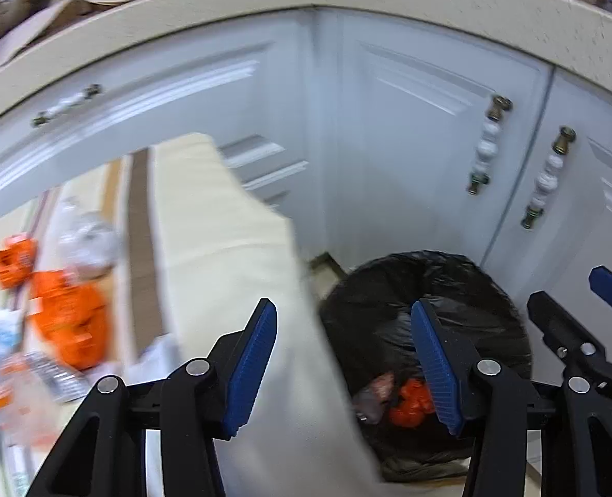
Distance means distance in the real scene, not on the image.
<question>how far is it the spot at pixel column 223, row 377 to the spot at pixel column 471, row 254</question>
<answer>about 39.6 cm</answer>
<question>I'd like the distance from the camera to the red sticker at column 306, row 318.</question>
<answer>I don't see the red sticker anywhere in the frame.</answer>
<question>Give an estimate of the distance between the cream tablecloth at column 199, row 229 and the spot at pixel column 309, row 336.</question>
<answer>about 11.8 cm</answer>
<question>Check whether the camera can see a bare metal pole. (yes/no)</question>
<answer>no</answer>
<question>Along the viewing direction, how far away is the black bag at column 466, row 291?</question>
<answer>about 40.4 cm</answer>
